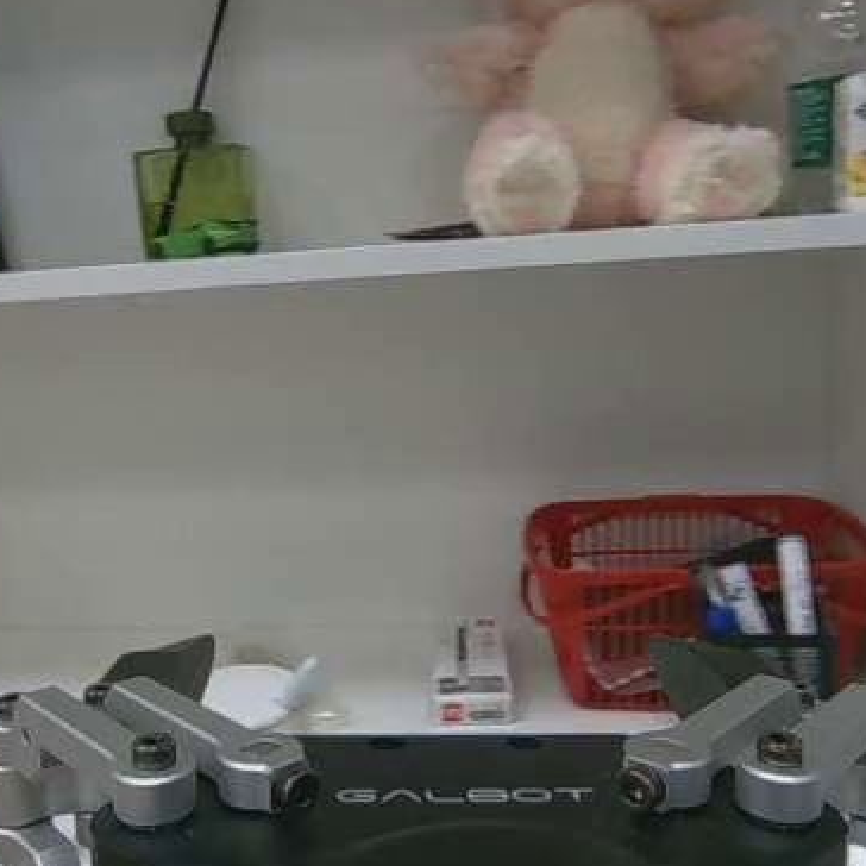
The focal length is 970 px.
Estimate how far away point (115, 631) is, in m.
0.946
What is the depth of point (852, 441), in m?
0.763
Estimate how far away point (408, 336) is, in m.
0.853
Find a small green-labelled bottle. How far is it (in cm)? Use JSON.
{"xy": [217, 193], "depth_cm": 80.9}
